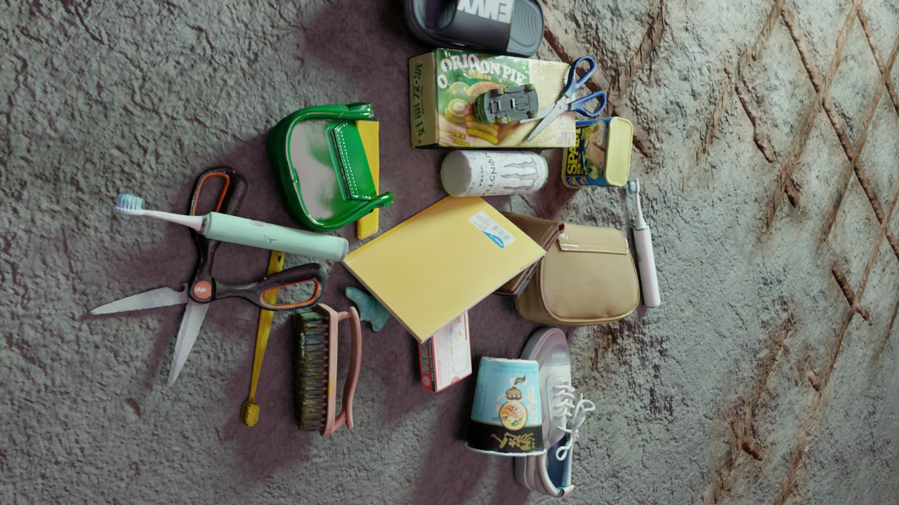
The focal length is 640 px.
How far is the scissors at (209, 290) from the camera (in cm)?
64.7
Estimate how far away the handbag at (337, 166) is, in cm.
68.8
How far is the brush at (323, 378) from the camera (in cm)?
71.3
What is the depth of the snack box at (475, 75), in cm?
83.0
